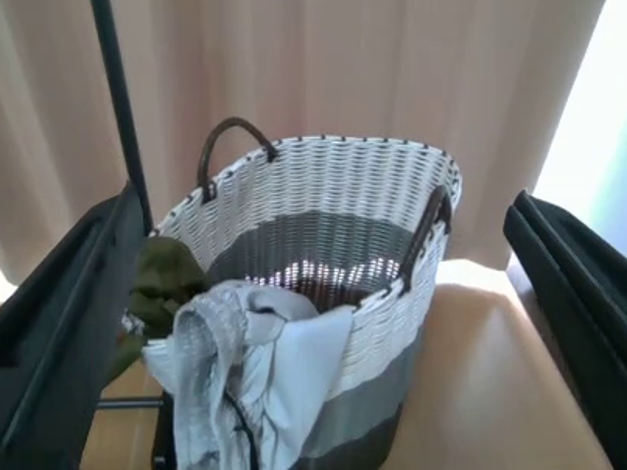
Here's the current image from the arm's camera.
Give me the depth of the surface at (x=109, y=469).
1) 39.4 cm 2) 172.6 cm 3) 18.8 cm 4) 82.4 cm
4)
From the viewpoint of this shot, is the surface at (x=269, y=304) under 68 cm away?
1) Yes 2) No
1)
distance camera the surface at (x=621, y=35)
1) 23.6 cm 2) 46.7 cm 3) 92.5 cm
3)
In the actual world, the surface at (x=109, y=469) is how far from the surface at (x=269, y=304)?
1) 100.7 cm 2) 58.0 cm
2)
